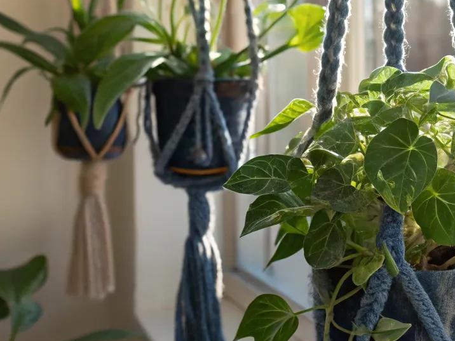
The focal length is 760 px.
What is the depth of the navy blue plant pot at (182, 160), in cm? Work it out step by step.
Edges: (191, 77), (191, 180)
True span ≈ 12.4 cm
Apparent span = 180 − 77 = 103 px
Distance from the camera = focal length × true span / apparent span = 760 × 12.4 / 103 = 91.5 cm
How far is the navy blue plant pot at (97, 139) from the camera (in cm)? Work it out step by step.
Edges: (52, 130), (128, 130)
True span ≈ 11.5 cm
Apparent span = 128 − 52 = 76 px
Distance from the camera = focal length × true span / apparent span = 760 × 11.5 / 76 = 115.0 cm
